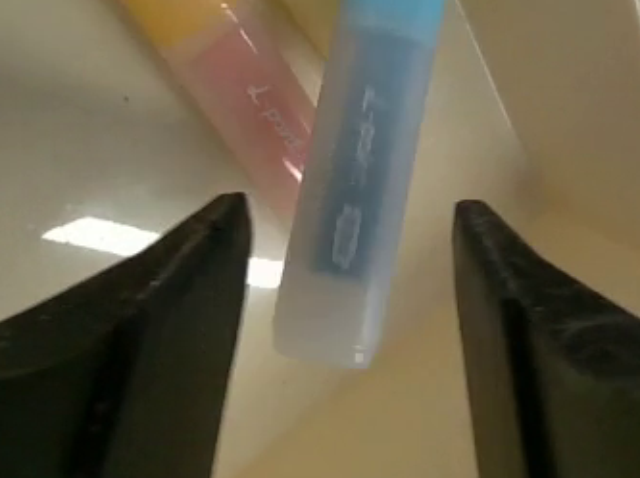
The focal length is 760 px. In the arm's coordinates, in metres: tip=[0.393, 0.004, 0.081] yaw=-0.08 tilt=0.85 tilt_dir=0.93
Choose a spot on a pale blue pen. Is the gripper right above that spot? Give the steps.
Pale blue pen: at (341, 265)
Where the gripper would land: (319, 198)
Offset right in the image ≈ 0.002 m
Offset up in the image ≈ -0.014 m
Image right, in the arm's axes = (cos(yaw), sin(yaw)) = (cos(-0.08), sin(-0.08)) = (0.997, -0.080)
Image up, in the arm's axes = (-sin(yaw), cos(yaw)) = (0.080, 0.997)
Move = offset right × image right + offset up × image up = 0.002 × (0.997, -0.080) + (-0.014) × (0.080, 0.997) = (0.001, -0.014) m
Goal = tip + move = (0.393, 0.004) + (0.001, -0.014) = (0.394, -0.010) m
Distance to move = √(0.001² + (-0.014)²) = 0.014 m
Lined up (within 0.02 m)? 0.014 < 0.02, so yes
